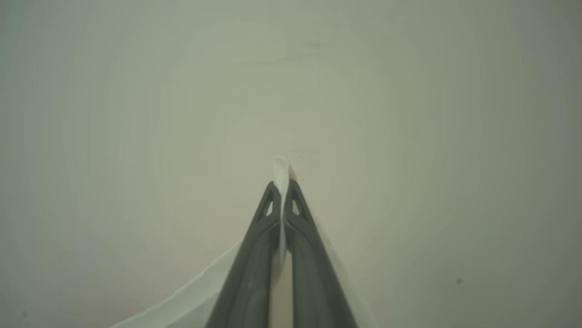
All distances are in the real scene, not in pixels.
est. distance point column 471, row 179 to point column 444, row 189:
41 millimetres
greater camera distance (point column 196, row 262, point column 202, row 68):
point column 202, row 68
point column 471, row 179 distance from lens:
281 millimetres
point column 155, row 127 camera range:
350 millimetres
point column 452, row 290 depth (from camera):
265 millimetres
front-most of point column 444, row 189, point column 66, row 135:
point column 444, row 189
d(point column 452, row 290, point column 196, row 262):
322 millimetres
